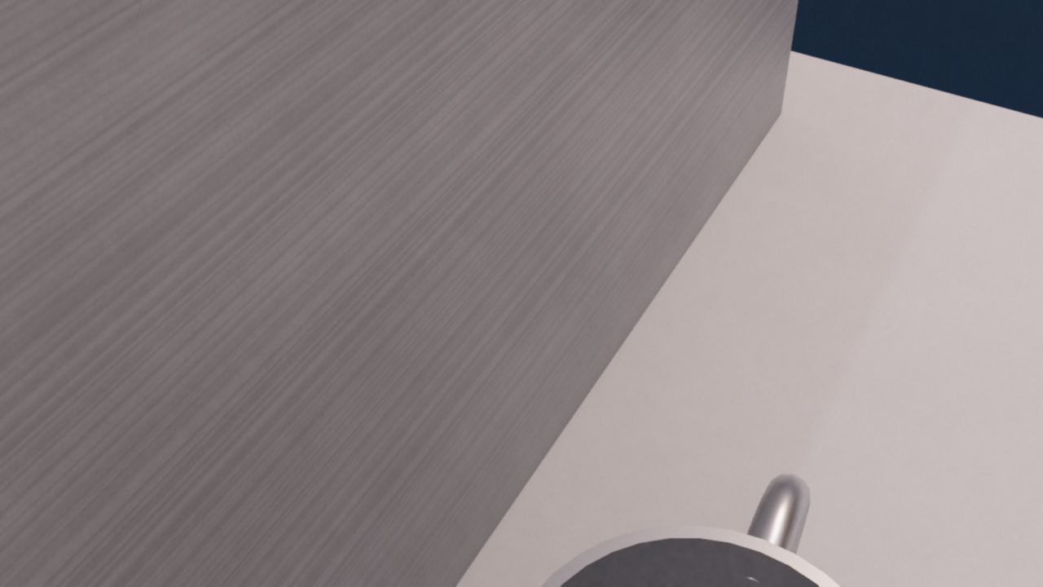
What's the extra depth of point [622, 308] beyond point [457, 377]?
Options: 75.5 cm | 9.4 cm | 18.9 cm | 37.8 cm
9.4 cm
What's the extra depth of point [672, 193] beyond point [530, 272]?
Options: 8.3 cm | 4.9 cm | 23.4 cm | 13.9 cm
8.3 cm
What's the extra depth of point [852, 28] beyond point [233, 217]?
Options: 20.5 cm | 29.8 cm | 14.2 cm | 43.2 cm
43.2 cm
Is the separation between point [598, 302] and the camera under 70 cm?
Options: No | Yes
Yes
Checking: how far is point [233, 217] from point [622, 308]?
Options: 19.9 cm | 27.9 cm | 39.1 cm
19.9 cm
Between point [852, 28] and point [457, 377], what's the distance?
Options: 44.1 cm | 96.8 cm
44.1 cm
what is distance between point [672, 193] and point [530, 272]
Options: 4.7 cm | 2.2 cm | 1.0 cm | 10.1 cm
10.1 cm
